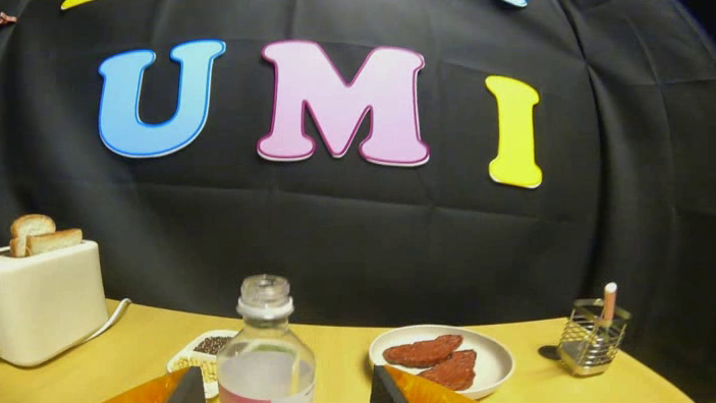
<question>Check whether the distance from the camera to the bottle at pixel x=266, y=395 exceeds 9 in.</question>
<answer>No</answer>
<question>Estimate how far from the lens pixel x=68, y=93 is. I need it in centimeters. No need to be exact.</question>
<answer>58 cm</answer>
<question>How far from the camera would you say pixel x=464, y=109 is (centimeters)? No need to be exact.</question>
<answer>70 cm</answer>
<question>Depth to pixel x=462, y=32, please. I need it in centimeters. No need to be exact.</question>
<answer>71 cm</answer>
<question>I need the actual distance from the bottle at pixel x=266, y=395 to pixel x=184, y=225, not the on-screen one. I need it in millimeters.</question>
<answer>583 mm</answer>
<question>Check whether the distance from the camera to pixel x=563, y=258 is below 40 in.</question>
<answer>Yes</answer>
